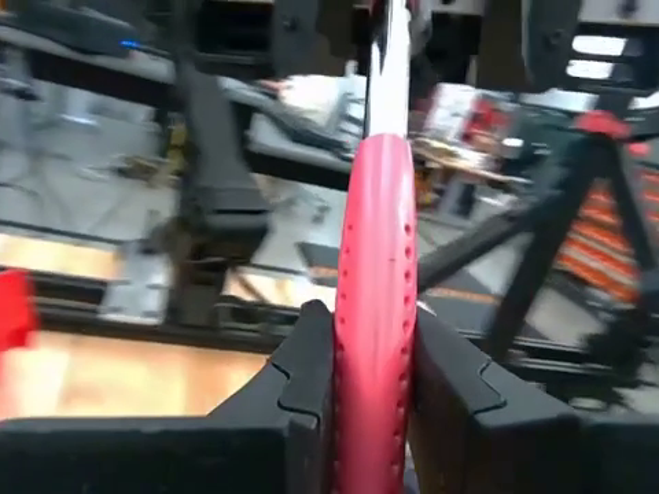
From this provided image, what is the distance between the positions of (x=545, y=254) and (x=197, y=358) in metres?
0.426

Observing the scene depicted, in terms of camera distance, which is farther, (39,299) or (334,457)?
(39,299)

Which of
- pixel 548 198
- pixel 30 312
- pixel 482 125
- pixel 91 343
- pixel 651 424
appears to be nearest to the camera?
pixel 651 424

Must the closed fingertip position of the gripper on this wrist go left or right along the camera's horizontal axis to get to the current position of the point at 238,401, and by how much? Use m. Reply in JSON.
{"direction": "left", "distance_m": 0.020}

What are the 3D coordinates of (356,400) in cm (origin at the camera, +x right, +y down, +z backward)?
(0.5, 2.7, -8.0)

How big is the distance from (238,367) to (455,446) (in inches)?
14.52

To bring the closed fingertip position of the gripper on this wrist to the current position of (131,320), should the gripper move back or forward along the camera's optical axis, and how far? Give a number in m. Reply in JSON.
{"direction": "forward", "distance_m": 0.294}

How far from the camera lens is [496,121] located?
2.879 meters

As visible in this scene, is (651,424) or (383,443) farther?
(383,443)

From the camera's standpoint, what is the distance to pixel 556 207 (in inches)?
20.76

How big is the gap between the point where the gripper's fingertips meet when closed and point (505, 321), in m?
0.528

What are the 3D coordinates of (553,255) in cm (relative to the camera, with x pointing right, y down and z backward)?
(27.5, 1.1, -55.0)

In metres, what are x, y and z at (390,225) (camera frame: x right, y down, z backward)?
(0.012, -0.004, -0.091)

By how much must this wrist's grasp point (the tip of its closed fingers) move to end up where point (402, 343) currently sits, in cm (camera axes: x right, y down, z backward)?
(0.6, -0.2, 2.6)

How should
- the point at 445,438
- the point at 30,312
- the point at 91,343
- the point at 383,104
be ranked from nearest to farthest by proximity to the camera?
the point at 445,438, the point at 383,104, the point at 30,312, the point at 91,343

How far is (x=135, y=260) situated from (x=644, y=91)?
1.461ft

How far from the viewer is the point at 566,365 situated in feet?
1.962

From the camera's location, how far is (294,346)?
3.16 inches

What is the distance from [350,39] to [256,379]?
0.513ft

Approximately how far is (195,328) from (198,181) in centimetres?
14.1

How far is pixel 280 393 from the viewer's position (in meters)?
0.064

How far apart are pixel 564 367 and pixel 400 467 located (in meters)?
0.608

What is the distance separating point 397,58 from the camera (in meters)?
0.121

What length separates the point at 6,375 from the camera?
0.313 meters

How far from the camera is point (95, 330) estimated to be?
0.385m

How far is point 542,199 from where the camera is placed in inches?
20.80
